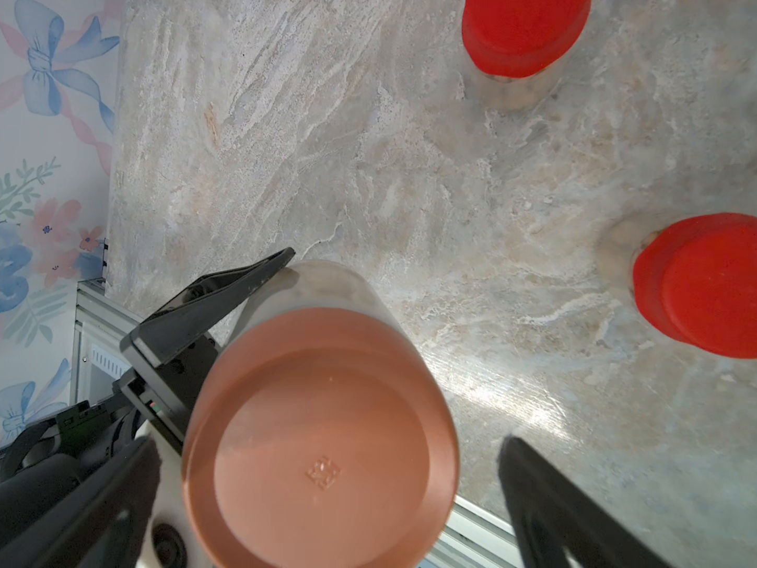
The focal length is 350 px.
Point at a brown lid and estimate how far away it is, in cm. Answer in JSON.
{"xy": [322, 464], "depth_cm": 9.6}
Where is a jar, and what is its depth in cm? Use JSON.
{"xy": [527, 4], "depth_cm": 20.6}
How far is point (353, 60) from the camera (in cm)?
38.6
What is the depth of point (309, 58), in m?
0.409
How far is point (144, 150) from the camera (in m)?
0.542
